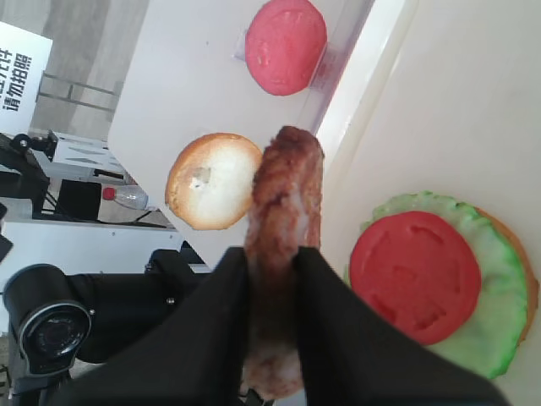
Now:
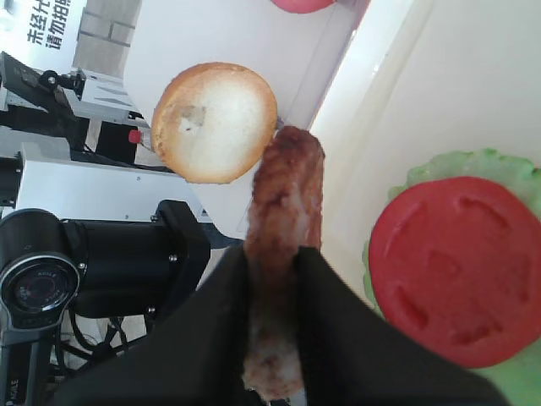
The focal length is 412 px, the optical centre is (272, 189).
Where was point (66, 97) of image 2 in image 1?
[36, 159]
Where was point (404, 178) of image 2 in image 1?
[370, 215]
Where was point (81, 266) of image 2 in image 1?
[91, 312]
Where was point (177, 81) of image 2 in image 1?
[189, 149]
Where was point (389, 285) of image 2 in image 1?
[366, 294]
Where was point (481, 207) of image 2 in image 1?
[425, 231]
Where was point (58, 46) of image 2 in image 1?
[16, 108]
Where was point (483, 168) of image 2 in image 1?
[424, 205]
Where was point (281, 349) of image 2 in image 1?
moved
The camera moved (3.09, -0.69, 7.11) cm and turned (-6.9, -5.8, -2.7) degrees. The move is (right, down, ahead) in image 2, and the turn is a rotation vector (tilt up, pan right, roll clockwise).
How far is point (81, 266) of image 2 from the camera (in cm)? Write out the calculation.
Match in image 1: (91, 312)
Lens distortion: small
Corrected for the turn = (91, 312) rotated by (6.9, 5.8, 2.7) degrees = (139, 249)
Disparity in x = 139 - 81 = 58 px
Pixels from centre = 139 - 272 = -133 px
Depth = (focal length * move right - pixels from centre * move ahead) / disparity = (412 * 3.09 - (-133) * 7.11) / 58 = (1273.08 - (-945.63)) / 58 = 2218.71 / 58 = 38.3 cm
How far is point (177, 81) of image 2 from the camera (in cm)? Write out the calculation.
Match in image 1: (189, 149)
Lens distortion: small
Corrected for the turn = (189, 149) rotated by (6.9, 5.8, 2.7) degrees = (234, 96)
Disparity in x = 234 - 177 = 57 px
Pixels from centre = 234 - 272 = -38 px
Depth = (focal length * move right - pixels from centre * move ahead) / disparity = (412 * 3.09 - (-38) * 7.11) / 57 = (1273.08 - (-270.18)) / 57 = 1543.26 / 57 = 27.1 cm
